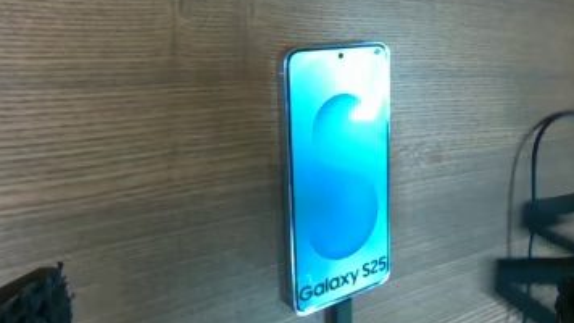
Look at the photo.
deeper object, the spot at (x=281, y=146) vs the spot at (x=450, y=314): The spot at (x=450, y=314)
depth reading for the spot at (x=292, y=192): 10.8 in
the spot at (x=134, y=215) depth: 9.3 in
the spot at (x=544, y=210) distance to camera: 11.7 in
